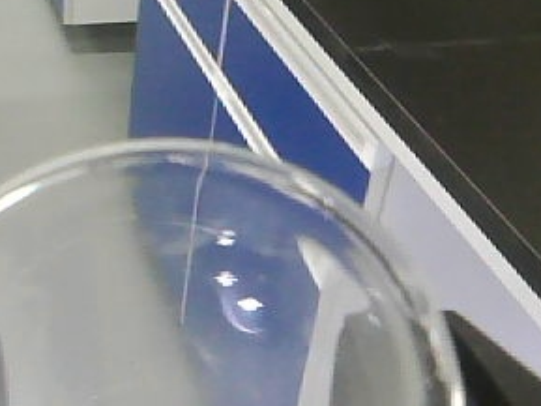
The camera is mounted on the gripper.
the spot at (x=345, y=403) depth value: 4.4 in.
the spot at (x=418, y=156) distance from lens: 31.0 in.
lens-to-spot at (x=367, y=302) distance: 4.3 in.
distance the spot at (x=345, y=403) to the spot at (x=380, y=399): 0.4 in.
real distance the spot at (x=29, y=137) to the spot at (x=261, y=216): 75.3 in.
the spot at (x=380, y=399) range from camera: 4.1 in.
